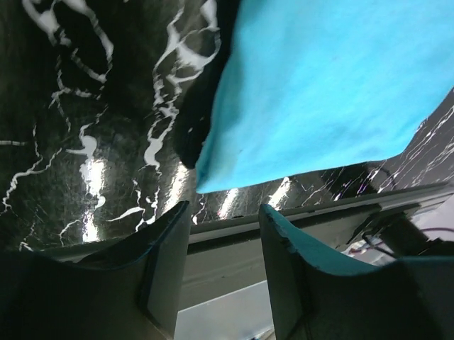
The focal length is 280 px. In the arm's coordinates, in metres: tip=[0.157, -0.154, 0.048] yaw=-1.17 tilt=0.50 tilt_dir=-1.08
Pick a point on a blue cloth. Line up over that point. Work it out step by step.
Blue cloth: pixel (330, 84)
Where the gripper would land: (206, 180)
Error right in the image ≈ 0.087 m
Error up in the image ≈ 0.038 m
Image right, in the arm's axes = (cos(yaw), sin(yaw)) = (cos(-1.17), sin(-1.17)) = (0.390, -0.921)
Image up, in the arm's axes = (-sin(yaw), cos(yaw)) = (0.921, 0.390)
Move = error right × image right + error up × image up = 0.087 × (0.390, -0.921) + 0.038 × (0.921, 0.390) = (0.069, -0.065) m
Goal = tip + move = (0.157, -0.154) + (0.069, -0.065) = (0.226, -0.219) m
Distance to move = √(0.069² + (-0.065)²) = 0.095 m
Lined up before the move (within 0.02 m)? 0.095 ≥ 0.02, so no
